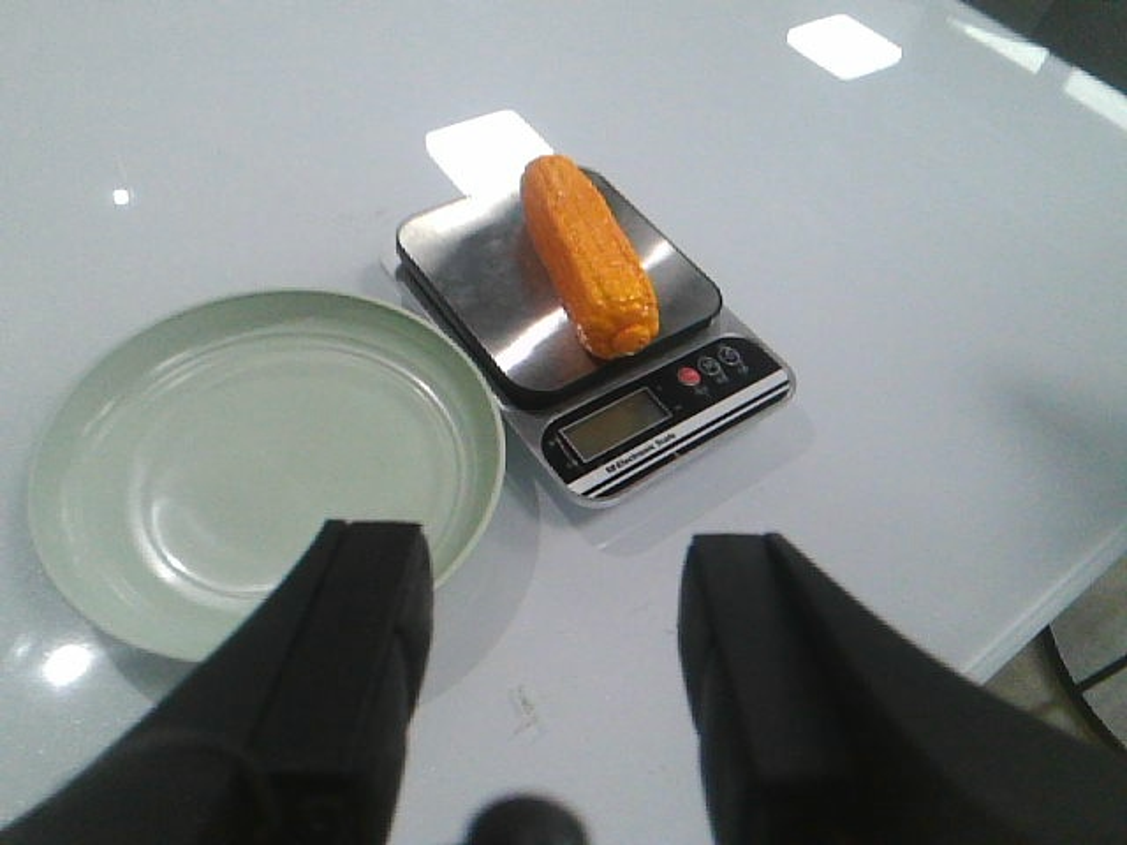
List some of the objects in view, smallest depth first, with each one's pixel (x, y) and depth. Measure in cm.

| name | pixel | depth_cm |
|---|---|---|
| light green plate | [194, 465] | 39.6 |
| digital kitchen scale | [601, 430] | 41.3 |

